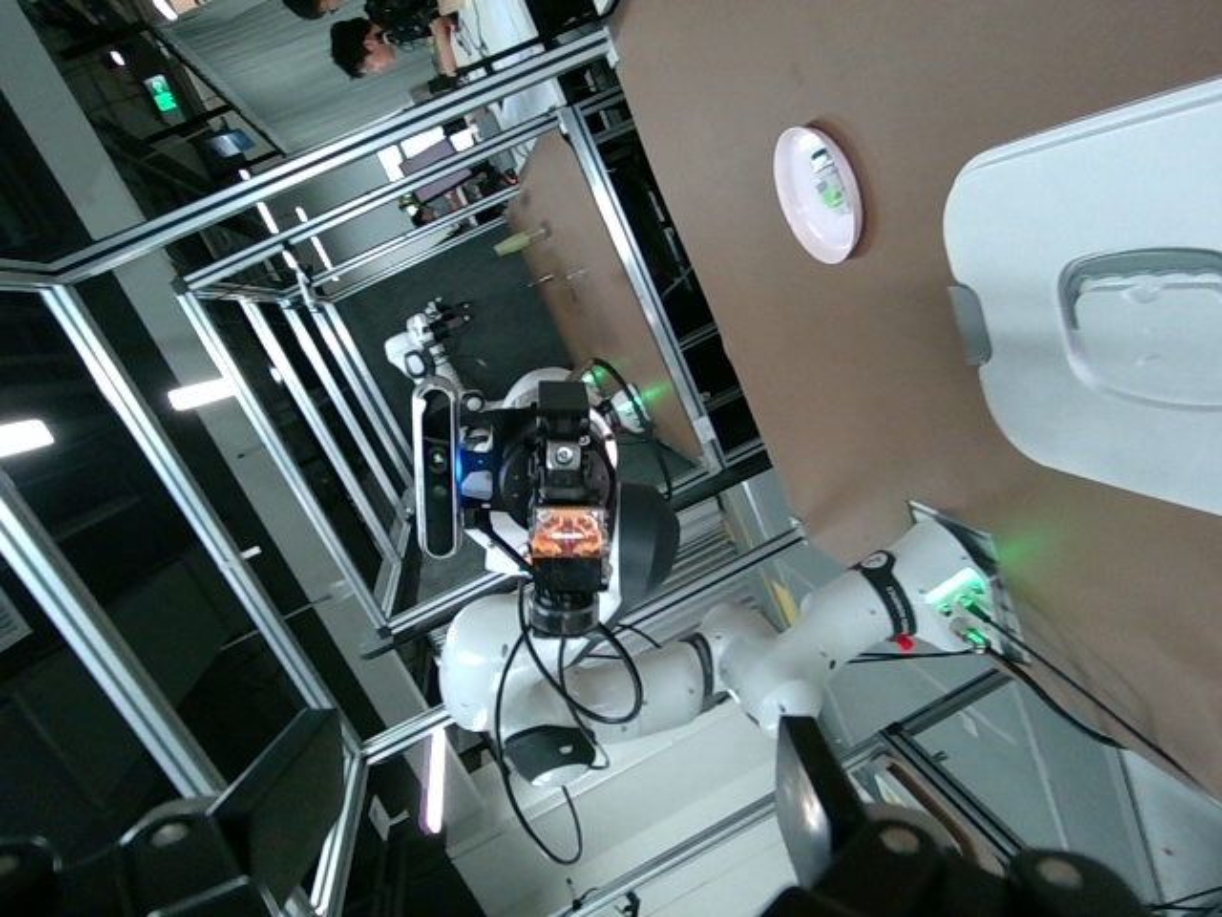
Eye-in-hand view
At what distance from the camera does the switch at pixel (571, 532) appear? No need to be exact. 47 centimetres
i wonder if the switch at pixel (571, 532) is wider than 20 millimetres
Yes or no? yes
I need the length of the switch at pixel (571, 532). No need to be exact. 5 centimetres
